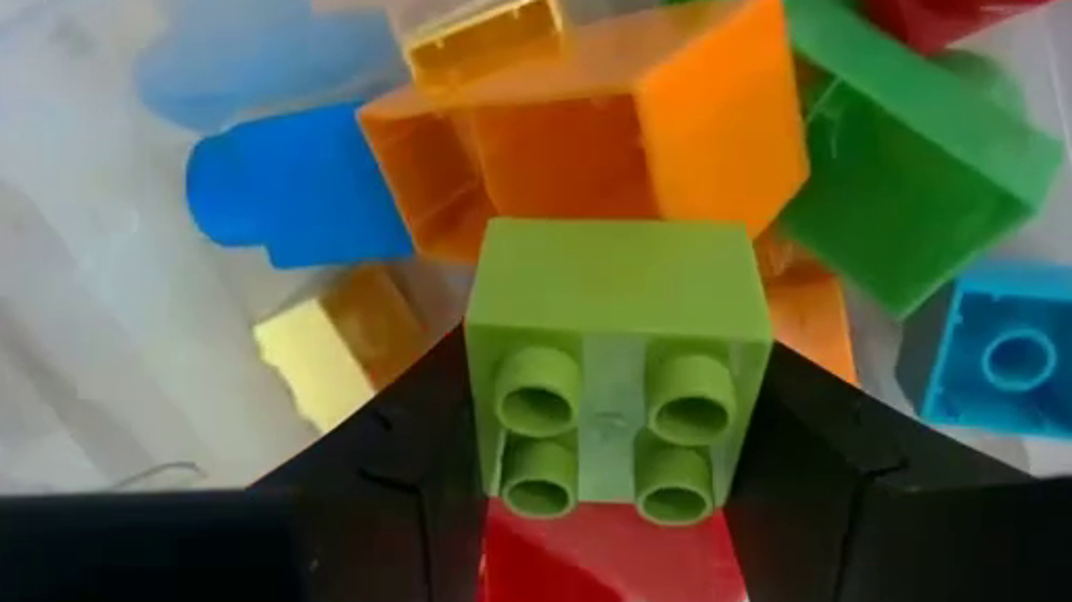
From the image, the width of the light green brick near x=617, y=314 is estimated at 0.032 m.
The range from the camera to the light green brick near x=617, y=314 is 0.075 m.
